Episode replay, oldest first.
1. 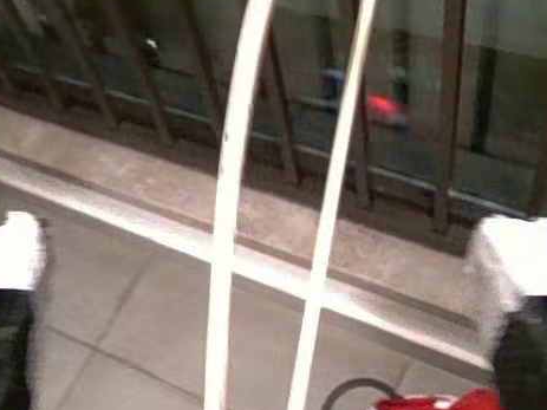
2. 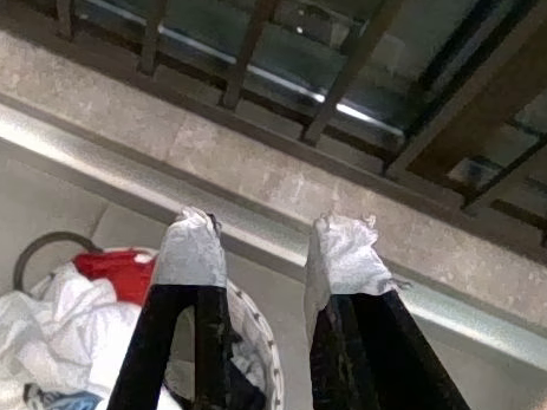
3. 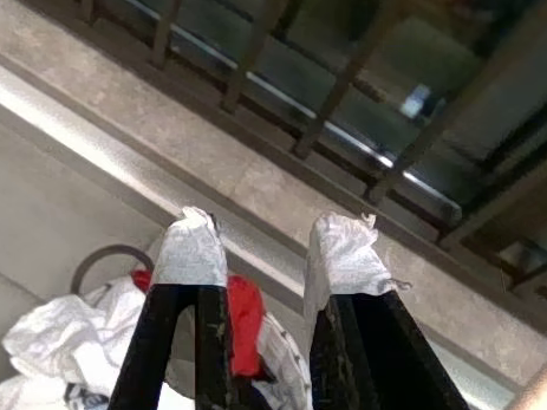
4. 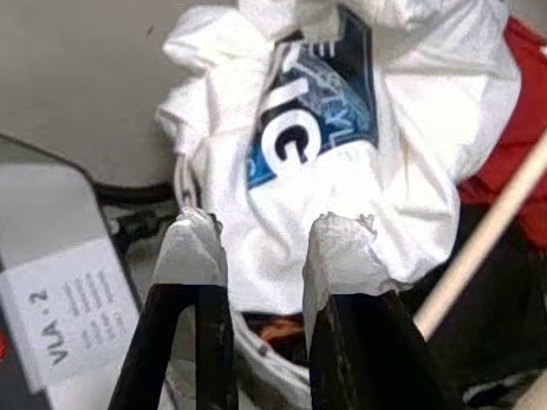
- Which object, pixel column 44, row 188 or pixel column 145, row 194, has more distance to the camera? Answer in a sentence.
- Ranking pixel column 44, row 188 and pixel column 145, row 194 by depth, the farther comes out as pixel column 145, row 194.
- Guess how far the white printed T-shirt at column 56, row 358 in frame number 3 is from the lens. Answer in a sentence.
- From where the picture was taken, the white printed T-shirt at column 56, row 358 in frame number 3 is about 0.86 metres away.
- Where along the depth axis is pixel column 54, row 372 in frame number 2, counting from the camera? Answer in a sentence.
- Pixel column 54, row 372 in frame number 2 has a depth from the camera of 0.77 metres.
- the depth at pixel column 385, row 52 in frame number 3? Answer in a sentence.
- The camera sees pixel column 385, row 52 in frame number 3 at a depth of 0.96 metres.
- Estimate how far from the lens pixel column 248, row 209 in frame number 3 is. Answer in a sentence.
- Measured from the camera, pixel column 248, row 209 in frame number 3 is 1.19 metres away.
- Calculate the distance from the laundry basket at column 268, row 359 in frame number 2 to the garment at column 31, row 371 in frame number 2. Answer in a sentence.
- The real-world distance between the laundry basket at column 268, row 359 in frame number 2 and the garment at column 31, row 371 in frame number 2 is approximately 0.35 metres.
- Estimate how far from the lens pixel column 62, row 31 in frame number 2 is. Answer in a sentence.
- The estimated depth of pixel column 62, row 31 in frame number 2 from the camera is 1.10 metres.
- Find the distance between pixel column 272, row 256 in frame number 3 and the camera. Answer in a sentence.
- The z-distance from the camera to pixel column 272, row 256 in frame number 3 is 1.33 metres.
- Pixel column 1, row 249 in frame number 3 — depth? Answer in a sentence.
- From the lens, pixel column 1, row 249 in frame number 3 is about 1.34 metres away.
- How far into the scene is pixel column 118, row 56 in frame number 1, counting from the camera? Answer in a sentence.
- The depth at pixel column 118, row 56 in frame number 1 is 1.28 metres.
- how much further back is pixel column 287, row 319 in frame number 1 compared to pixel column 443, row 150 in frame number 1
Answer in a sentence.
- Behind pixel column 443, row 150 in frame number 1, at a greater camera distance, sits pixel column 287, row 319 in frame number 1, by 0.45 metres.
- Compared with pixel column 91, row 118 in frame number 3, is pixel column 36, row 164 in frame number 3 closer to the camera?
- No.
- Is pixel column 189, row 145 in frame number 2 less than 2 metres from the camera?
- Yes.
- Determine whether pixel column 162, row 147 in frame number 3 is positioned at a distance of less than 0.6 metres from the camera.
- No.
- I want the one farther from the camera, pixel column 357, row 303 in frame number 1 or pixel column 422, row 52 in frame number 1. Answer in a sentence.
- As for pixel column 357, row 303 in frame number 1 and pixel column 422, row 52 in frame number 1, the farther away is pixel column 357, row 303 in frame number 1.
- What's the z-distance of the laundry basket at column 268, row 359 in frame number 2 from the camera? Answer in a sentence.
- Measured from the camera, the laundry basket at column 268, row 359 in frame number 2 is 1.01 metres away.
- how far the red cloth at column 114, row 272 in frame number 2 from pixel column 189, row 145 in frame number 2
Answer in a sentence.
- distance from the red cloth at column 114, row 272 in frame number 2 to pixel column 189, row 145 in frame number 2 is roughly 0.26 metres
